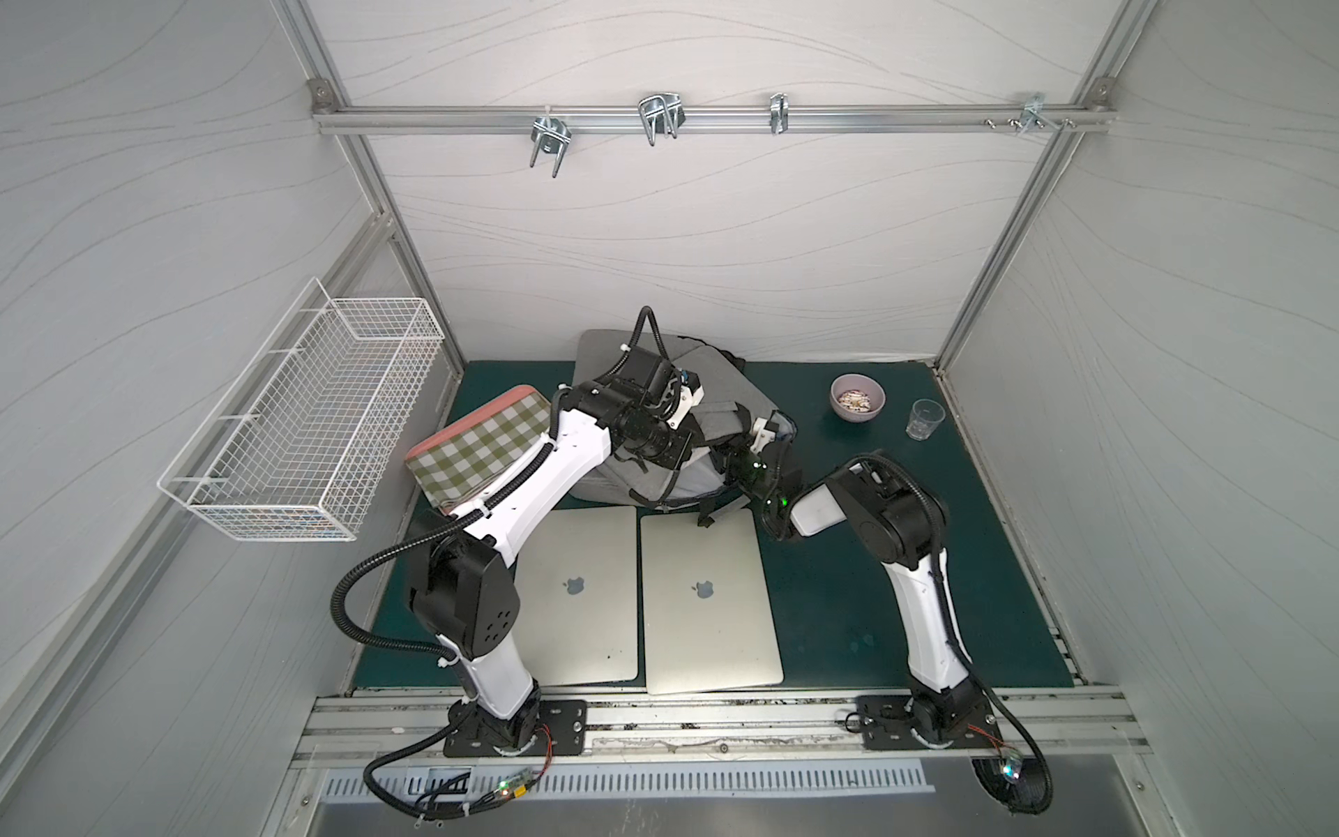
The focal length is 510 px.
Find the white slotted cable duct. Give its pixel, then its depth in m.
(623, 782), 0.718 m
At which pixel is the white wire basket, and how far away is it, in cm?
(299, 445), 69.7 cm
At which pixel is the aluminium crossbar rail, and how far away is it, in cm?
(322, 120), 78.3 cm
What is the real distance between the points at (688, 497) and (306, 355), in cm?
62.4
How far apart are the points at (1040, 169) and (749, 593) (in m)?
0.905
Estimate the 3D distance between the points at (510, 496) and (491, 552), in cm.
5.9
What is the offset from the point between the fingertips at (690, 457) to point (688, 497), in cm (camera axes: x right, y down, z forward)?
-0.1, 8.0, 8.7
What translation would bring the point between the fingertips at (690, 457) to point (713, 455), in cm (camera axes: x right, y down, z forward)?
4.6, 0.8, 12.3
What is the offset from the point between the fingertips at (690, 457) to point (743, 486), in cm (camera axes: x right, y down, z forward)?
9.6, 5.9, 8.0
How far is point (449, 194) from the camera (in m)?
0.918
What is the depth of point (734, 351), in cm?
123.5
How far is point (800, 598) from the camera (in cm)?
88.5
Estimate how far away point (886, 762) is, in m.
0.733
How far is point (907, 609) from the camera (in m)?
0.643
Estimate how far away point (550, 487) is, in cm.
51.4
